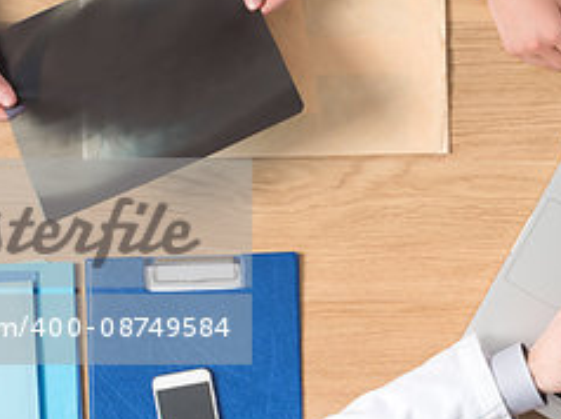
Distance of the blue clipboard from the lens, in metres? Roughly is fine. I'd estimate 1.6 metres.
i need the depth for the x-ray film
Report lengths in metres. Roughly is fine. It's 1.5 metres away.
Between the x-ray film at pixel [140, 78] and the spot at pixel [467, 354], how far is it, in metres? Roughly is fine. Straight line: 0.5 metres.
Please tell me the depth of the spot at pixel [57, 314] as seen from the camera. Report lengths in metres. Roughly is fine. The depth is 1.6 metres.
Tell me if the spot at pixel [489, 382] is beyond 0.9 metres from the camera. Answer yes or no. Yes
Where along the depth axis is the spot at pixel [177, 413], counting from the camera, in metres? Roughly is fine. Roughly 1.6 metres.
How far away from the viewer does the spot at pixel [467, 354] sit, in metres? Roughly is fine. I'd say 1.5 metres.
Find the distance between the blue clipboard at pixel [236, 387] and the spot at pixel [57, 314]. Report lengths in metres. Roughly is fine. 0.2 metres
